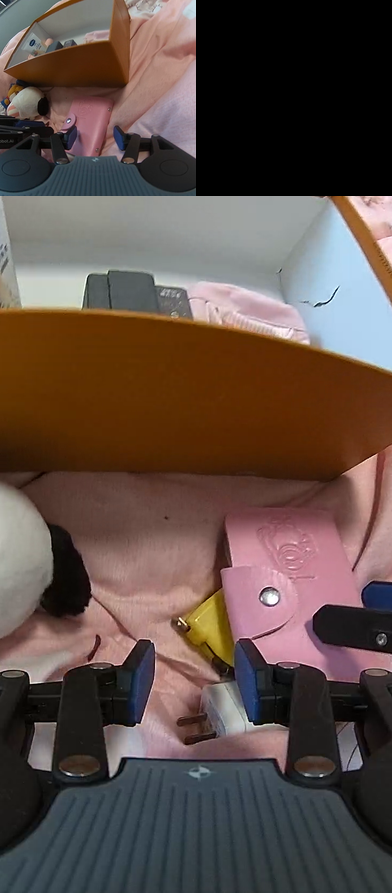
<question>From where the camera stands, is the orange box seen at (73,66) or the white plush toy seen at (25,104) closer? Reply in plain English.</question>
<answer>Should be the orange box.</answer>
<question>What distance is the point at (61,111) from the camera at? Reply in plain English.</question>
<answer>I'd say 23.6 cm.</answer>
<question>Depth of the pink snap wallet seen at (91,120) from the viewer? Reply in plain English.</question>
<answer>Roughly 17.5 cm.</answer>
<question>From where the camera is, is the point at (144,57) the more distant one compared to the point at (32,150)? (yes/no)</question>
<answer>Yes</answer>
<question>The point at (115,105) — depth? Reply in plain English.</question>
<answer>18.6 cm, roughly.</answer>
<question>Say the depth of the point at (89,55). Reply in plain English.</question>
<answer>13.5 cm, roughly.</answer>
